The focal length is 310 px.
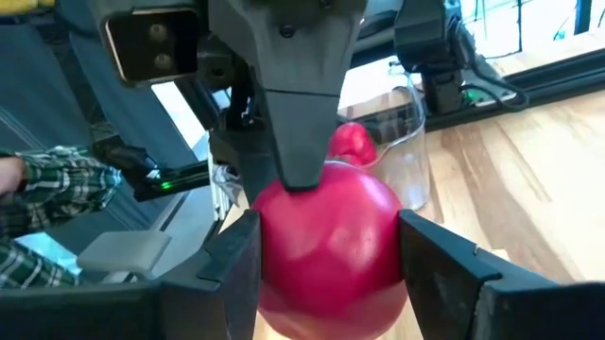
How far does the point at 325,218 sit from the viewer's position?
9.9 cm

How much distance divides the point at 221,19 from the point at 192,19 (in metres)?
0.05

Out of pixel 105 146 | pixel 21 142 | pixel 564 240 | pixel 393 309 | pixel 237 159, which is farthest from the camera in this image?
pixel 21 142

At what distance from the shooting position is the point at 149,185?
645mm

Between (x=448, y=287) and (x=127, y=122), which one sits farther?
(x=127, y=122)

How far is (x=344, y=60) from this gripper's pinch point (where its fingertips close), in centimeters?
6.0

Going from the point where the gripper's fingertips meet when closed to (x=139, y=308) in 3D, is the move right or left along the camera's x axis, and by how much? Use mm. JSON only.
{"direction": "left", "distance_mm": 31}

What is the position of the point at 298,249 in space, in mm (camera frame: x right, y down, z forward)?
(-3, 25, 98)

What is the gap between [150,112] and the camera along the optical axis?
1973 millimetres

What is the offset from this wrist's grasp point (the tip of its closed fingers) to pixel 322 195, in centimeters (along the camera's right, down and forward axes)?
(-0.6, -1.0, -0.6)

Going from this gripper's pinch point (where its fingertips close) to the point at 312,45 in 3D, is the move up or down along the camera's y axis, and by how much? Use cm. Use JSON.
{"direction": "up", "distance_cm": 6.4}

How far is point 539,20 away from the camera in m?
2.10

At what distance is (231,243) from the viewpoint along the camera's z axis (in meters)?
0.08

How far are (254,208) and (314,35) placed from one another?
0.218ft

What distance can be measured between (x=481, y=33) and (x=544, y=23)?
16.48 inches

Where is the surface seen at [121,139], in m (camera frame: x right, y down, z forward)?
(-0.369, -0.063, 0.602)

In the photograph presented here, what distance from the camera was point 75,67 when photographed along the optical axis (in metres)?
0.54

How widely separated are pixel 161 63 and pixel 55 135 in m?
1.80

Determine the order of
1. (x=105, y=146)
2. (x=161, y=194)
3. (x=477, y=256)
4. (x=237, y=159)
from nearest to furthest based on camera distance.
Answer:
(x=477, y=256) → (x=237, y=159) → (x=105, y=146) → (x=161, y=194)

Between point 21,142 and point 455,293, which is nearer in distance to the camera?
point 455,293

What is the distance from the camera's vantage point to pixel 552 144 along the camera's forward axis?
34.8 cm

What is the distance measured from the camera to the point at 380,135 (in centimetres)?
48.6

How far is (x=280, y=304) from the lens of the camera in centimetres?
9.9

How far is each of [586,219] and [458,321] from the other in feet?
0.94

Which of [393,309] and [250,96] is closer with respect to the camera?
[393,309]

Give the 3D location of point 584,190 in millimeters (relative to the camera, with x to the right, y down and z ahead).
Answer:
(264, 18, 289)

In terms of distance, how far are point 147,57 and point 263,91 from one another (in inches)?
3.37
